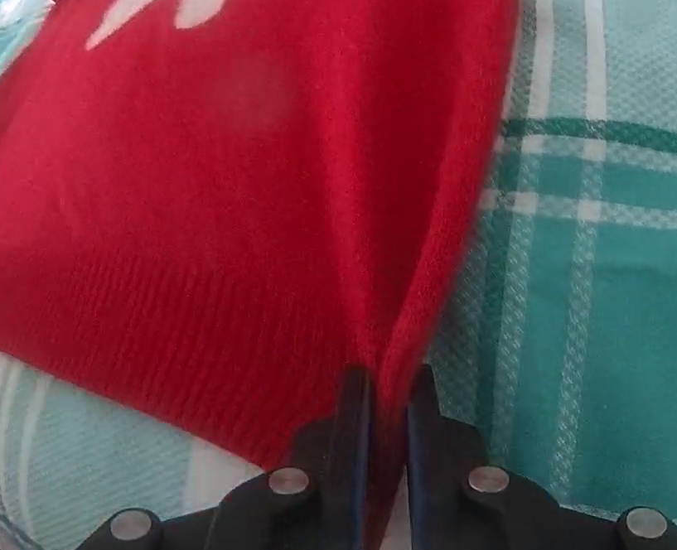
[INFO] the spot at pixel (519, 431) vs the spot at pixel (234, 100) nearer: The spot at pixel (519, 431).
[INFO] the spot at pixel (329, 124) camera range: 14.5 cm.
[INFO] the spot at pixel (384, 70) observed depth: 14.3 cm.
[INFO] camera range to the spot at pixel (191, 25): 20.1 cm.
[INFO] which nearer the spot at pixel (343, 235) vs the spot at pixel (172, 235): The spot at pixel (343, 235).
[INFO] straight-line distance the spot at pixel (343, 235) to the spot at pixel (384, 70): 5.3 cm.
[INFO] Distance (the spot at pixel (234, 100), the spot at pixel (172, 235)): 5.1 cm.
